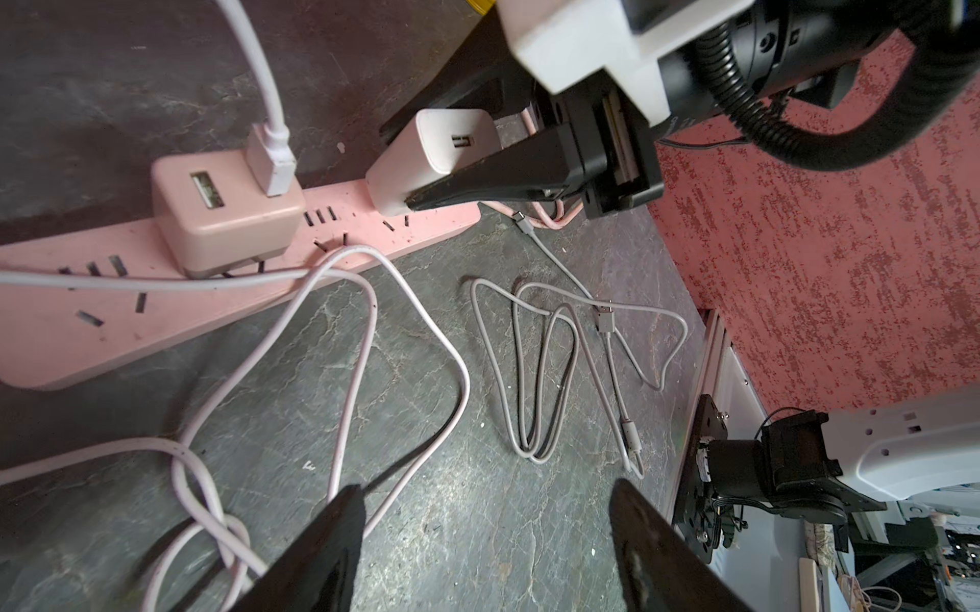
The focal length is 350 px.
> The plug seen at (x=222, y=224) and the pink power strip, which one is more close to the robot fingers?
The plug
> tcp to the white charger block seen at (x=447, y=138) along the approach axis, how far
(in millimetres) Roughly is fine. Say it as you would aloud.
One hundred two millimetres
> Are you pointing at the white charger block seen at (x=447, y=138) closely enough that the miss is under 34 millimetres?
No
